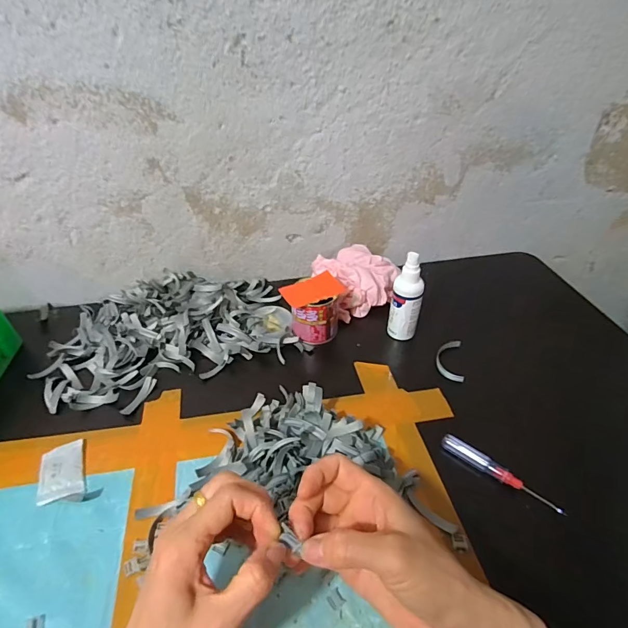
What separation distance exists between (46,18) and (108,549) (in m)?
0.532

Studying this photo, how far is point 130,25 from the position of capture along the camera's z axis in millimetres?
427

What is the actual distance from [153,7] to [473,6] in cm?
37.5

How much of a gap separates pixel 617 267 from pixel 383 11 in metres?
0.700

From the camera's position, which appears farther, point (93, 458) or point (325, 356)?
point (325, 356)

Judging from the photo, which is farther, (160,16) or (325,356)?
(325,356)

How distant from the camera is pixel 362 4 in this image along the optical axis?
45.4 cm

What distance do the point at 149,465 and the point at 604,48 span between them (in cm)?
78.0

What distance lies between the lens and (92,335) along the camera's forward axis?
1.768 ft

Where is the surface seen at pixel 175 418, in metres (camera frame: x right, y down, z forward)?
(-0.162, 0.122, 0.458)

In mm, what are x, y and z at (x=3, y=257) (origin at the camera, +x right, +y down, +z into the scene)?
(-448, -81, 564)

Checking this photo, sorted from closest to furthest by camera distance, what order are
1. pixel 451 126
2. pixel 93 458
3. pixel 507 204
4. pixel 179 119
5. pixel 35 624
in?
pixel 35 624 → pixel 93 458 → pixel 179 119 → pixel 451 126 → pixel 507 204

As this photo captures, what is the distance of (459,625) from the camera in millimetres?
241

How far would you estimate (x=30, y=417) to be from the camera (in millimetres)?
452

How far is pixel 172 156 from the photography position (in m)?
0.518

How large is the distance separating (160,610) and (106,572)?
15.5 centimetres

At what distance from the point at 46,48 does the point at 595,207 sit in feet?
2.800

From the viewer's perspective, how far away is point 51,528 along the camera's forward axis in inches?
14.17

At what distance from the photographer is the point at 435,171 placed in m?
0.605

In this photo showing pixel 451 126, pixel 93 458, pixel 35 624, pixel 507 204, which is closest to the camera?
pixel 35 624

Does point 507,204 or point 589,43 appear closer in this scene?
point 589,43

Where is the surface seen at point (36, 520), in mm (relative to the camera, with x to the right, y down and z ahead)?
(-258, 192, 364)

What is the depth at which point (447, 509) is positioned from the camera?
37.5cm
